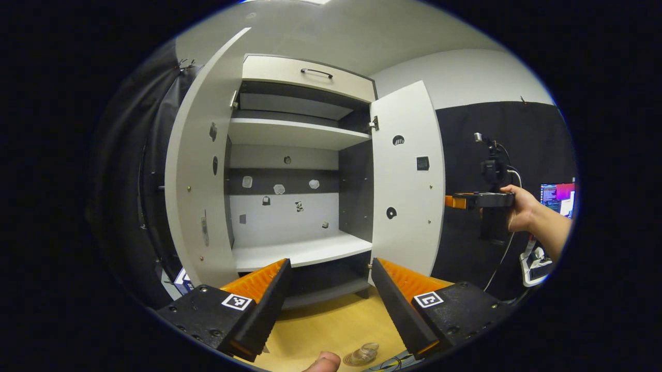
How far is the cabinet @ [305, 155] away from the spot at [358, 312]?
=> A straight line from the cabinet @ [305, 155] to the spot at [358, 312] would be 0.792 meters long.
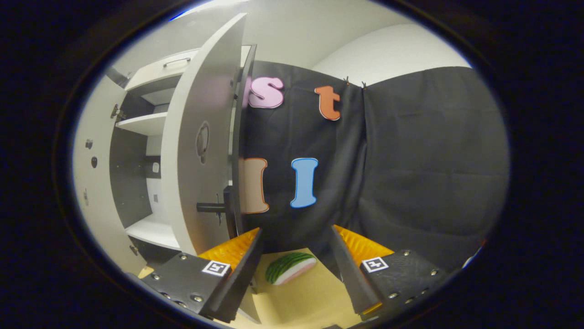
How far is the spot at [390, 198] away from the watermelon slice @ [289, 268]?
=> A straight line from the spot at [390, 198] to the watermelon slice @ [289, 268] would be 0.725 meters long.
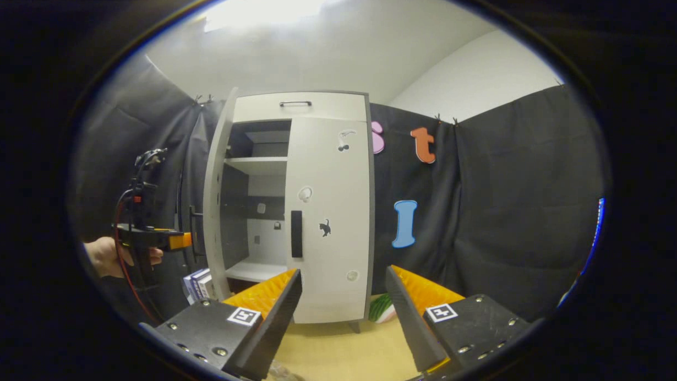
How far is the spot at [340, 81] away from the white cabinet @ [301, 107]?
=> A straight line from the spot at [340, 81] to the white cabinet @ [301, 107] would be 1.864 meters long.
